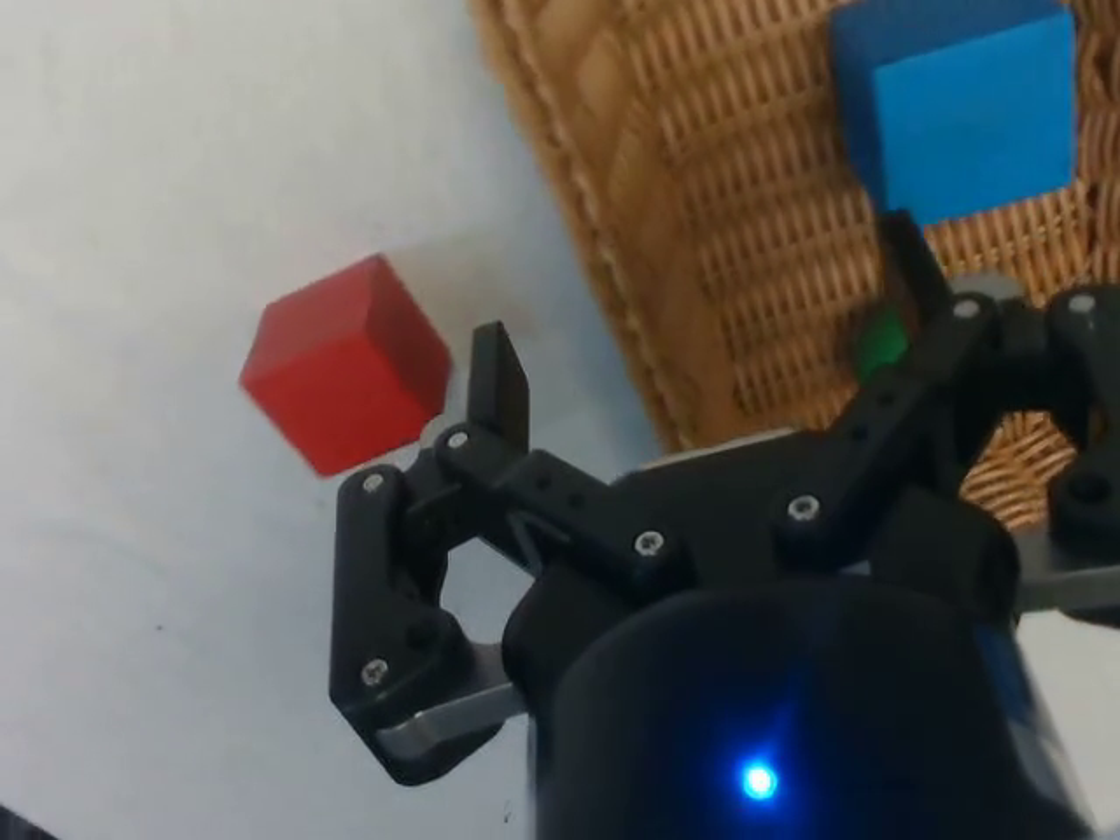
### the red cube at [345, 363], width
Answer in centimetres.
6.6 centimetres

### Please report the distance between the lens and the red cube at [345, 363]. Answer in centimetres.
34.1 centimetres

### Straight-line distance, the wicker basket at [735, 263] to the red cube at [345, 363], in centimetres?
13.5 centimetres

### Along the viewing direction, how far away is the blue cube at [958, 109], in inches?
10.7 inches

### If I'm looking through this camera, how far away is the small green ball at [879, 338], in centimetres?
35.3 centimetres

